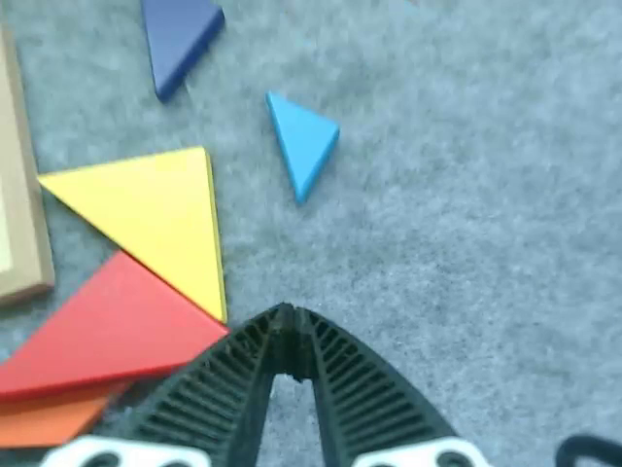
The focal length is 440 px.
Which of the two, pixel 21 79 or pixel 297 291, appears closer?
pixel 297 291

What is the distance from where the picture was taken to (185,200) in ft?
0.55

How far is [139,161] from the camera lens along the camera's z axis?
0.17m

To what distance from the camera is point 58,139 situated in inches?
7.36

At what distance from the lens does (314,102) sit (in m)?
0.19

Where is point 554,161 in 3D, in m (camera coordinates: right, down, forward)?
(0.093, -0.029, 0.176)

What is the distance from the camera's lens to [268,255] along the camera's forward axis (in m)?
0.17

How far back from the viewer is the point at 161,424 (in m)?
0.08

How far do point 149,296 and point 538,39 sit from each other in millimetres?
190

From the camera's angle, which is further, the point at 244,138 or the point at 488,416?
the point at 244,138

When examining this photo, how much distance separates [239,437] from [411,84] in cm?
15.4

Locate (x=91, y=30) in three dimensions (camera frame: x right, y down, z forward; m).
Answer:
(-0.105, -0.092, 0.199)

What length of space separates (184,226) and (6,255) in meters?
0.07

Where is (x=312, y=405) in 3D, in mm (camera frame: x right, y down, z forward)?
(-3, 61, 156)

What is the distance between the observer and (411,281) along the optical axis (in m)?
0.17

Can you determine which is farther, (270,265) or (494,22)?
(494,22)

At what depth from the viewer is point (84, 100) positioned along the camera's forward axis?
19.1cm

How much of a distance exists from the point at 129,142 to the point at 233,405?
13.7 centimetres

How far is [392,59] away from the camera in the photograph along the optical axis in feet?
0.62

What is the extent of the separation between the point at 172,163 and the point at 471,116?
12.3 cm

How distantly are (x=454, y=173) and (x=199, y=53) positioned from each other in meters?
0.12
